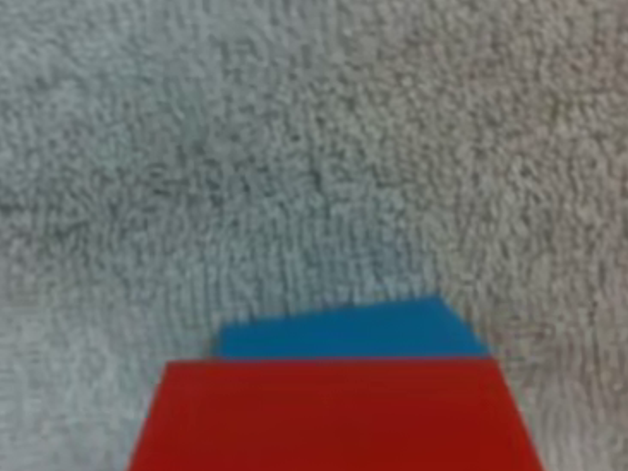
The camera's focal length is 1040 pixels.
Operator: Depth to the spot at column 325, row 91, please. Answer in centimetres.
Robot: The spot at column 325, row 91 has a depth from the camera of 17.2 cm.
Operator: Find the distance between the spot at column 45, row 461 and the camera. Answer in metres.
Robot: In camera coordinates, the spot at column 45, row 461 has a depth of 0.180 m.
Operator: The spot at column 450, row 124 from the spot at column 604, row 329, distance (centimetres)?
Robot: The segment joining the spot at column 450, row 124 and the spot at column 604, row 329 has a length of 4.6 cm.
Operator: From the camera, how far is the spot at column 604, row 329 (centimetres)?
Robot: The distance between the lens and the spot at column 604, row 329 is 18.5 cm.
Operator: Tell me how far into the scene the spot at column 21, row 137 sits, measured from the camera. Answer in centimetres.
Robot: In camera coordinates, the spot at column 21, row 137 has a depth of 16.9 cm.
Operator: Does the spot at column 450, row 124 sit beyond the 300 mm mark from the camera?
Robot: no
